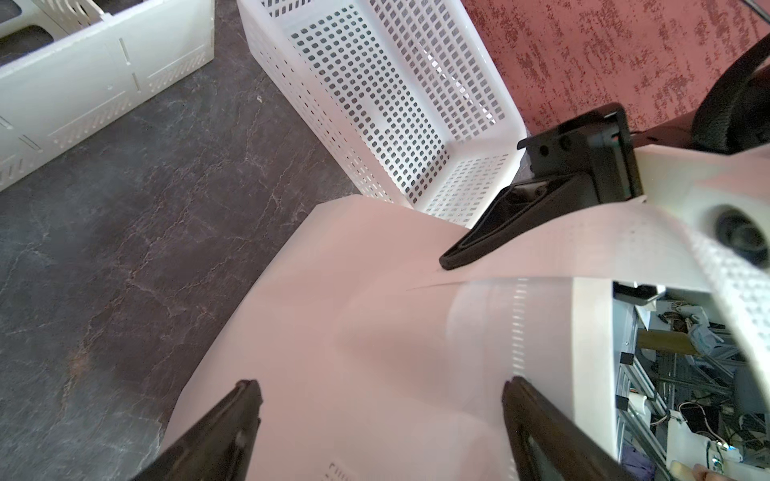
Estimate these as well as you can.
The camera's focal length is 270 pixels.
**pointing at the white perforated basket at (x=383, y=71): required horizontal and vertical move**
right: 3 millimeters, up: 114 millimeters

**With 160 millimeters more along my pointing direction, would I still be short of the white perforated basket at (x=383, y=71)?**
yes

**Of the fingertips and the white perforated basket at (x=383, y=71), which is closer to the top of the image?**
the white perforated basket at (x=383, y=71)

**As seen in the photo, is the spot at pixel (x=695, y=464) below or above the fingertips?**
below

